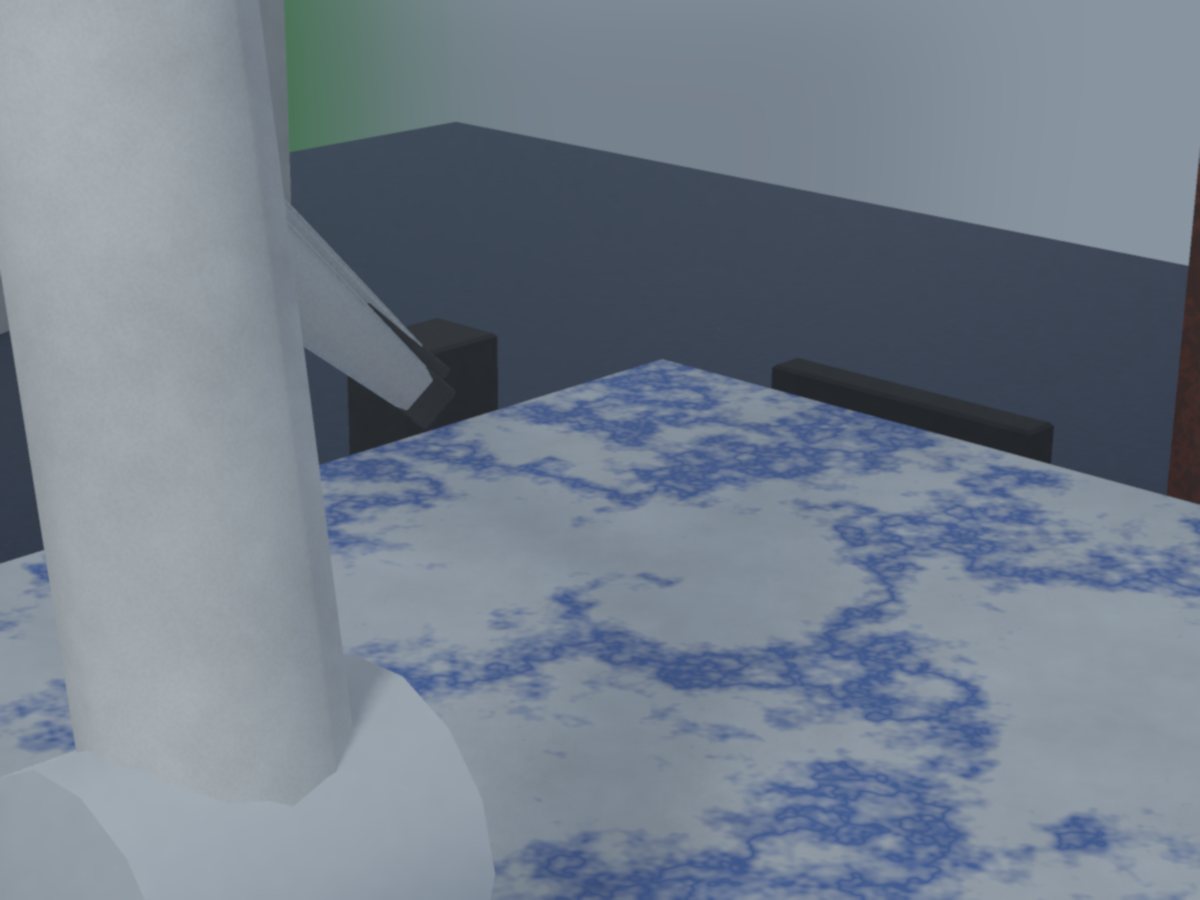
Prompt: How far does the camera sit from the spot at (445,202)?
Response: ~562.0 cm

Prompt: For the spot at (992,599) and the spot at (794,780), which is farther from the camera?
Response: the spot at (992,599)

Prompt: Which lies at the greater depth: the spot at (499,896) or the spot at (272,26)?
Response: the spot at (272,26)

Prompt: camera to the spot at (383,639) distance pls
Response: ~101.8 cm

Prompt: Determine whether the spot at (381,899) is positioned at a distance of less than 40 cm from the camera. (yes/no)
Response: no

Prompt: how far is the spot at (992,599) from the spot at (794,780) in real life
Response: ~21.5 cm

